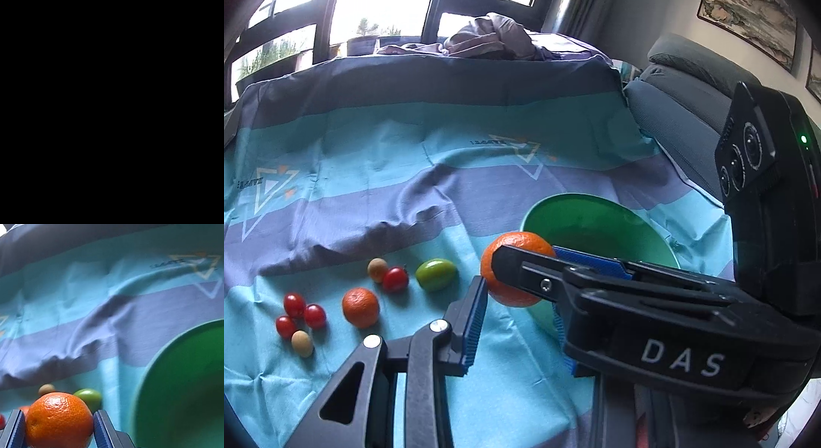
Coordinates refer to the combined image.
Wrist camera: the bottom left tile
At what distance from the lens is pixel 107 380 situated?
0.243 metres

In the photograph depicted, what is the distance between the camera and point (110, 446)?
3.16 inches

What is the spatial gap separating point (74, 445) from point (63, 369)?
19.9cm

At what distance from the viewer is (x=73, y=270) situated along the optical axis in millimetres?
508

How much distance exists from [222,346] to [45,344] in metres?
0.307

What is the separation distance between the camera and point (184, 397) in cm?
21.8

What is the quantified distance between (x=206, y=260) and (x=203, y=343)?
31.2 centimetres

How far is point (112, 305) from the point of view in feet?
1.224

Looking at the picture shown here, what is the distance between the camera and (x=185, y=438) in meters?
0.190

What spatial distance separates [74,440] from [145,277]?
1.218ft

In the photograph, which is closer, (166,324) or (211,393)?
(211,393)

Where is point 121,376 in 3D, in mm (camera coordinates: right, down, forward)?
(12, 49, 246)

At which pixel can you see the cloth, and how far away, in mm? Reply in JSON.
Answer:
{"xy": [126, 295], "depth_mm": 390}

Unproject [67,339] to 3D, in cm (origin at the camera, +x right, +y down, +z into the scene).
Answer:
(-7.8, 0.5, 34.9)

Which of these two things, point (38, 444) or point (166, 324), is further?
point (166, 324)

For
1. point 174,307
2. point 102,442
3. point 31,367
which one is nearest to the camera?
point 102,442

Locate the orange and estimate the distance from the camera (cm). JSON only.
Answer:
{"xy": [59, 425], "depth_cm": 9.6}

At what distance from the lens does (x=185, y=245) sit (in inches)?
18.71

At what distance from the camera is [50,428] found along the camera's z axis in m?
0.094
